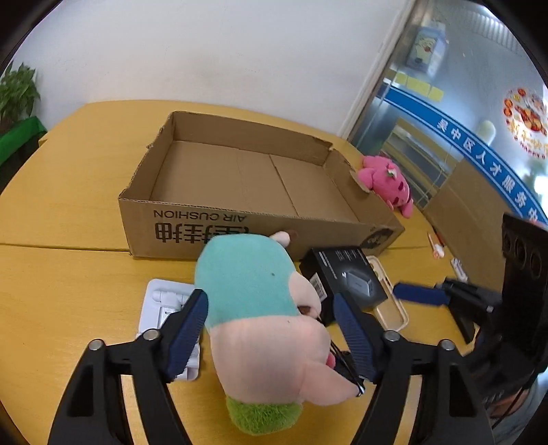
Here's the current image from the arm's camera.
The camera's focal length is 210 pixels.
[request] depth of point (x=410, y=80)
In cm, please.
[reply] 68.0 cm
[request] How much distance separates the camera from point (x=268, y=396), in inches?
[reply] 4.4 in
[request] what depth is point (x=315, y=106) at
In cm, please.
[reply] 90.5 cm
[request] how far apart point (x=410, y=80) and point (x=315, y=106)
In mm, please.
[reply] 562 mm
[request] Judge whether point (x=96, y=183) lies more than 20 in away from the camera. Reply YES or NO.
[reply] NO
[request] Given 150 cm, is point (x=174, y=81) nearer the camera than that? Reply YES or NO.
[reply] YES
